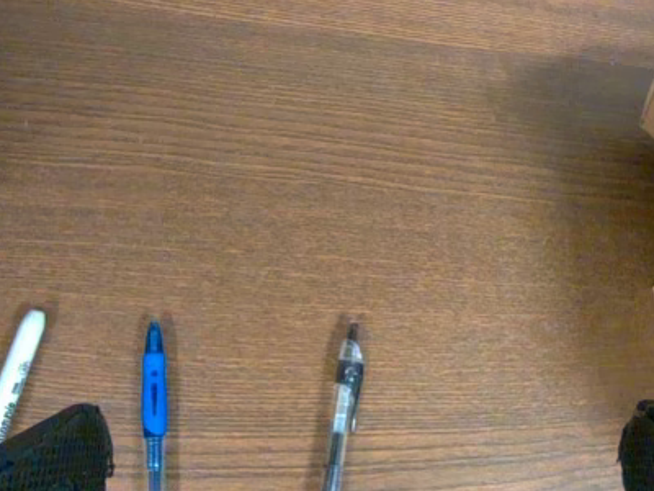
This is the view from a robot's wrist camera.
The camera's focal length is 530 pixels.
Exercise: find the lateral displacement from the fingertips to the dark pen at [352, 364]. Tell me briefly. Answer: 1.1 cm left, approximately.
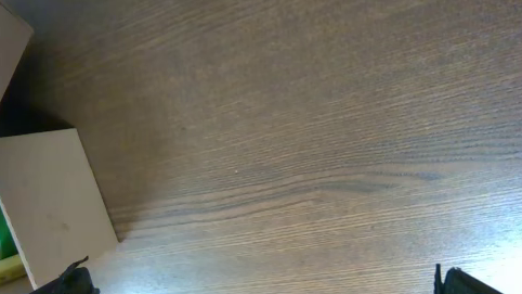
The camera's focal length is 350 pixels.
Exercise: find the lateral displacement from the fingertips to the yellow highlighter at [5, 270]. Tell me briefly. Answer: 27.1 cm left, approximately.
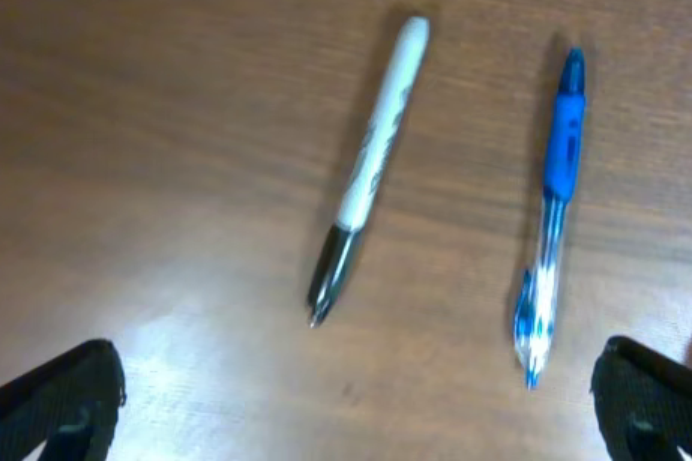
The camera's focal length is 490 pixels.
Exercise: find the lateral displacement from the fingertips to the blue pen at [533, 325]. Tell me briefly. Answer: 7.3 cm right, approximately.
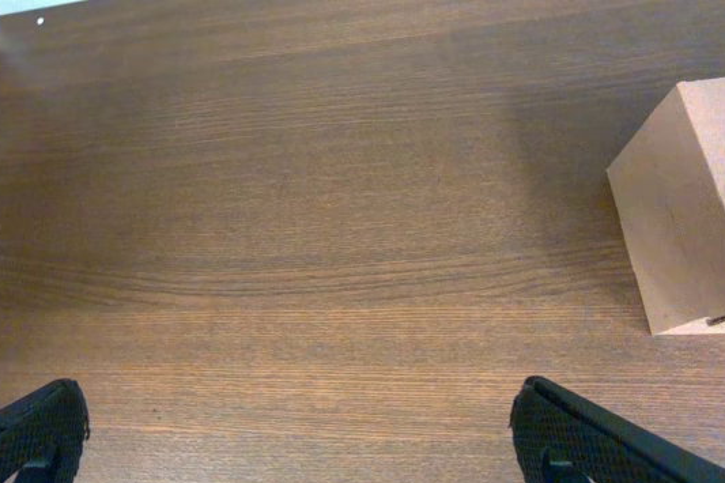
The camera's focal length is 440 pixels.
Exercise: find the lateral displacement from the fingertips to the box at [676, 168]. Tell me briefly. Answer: 22.3 cm right, approximately.
